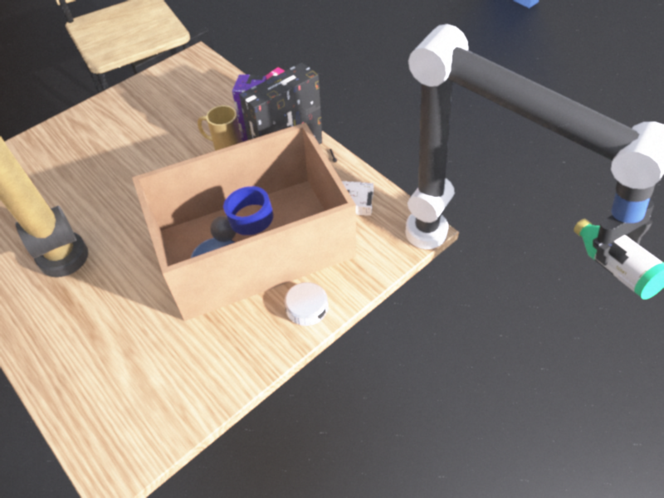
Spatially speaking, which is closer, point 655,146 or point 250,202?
point 655,146

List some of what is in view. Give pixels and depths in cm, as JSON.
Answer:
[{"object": "box", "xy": [283, 103], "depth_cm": 131.2}, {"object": "bottle", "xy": [627, 261], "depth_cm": 98.4}, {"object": "ball", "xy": [222, 229], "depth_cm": 123.6}]

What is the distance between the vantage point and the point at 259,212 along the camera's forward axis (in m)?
1.19

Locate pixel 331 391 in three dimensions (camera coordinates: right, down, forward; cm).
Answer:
(-0.1, 48.9, 204.2)

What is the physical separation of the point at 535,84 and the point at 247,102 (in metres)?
0.62

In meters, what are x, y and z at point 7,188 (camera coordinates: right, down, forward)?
(-0.566, -0.105, 1.038)

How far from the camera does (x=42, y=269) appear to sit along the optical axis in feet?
4.10

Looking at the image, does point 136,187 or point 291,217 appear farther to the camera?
point 291,217

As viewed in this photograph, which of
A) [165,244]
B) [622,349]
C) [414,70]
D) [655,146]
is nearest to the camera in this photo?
[655,146]

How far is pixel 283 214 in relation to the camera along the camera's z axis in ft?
4.43

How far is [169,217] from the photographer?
131.5cm

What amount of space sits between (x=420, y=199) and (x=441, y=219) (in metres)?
0.13

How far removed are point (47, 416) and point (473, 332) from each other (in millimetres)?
1489

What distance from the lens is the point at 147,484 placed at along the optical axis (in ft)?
3.31

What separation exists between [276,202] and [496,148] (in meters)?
1.64

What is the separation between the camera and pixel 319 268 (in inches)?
49.30

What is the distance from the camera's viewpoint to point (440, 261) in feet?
7.72

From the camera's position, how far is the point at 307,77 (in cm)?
132.0
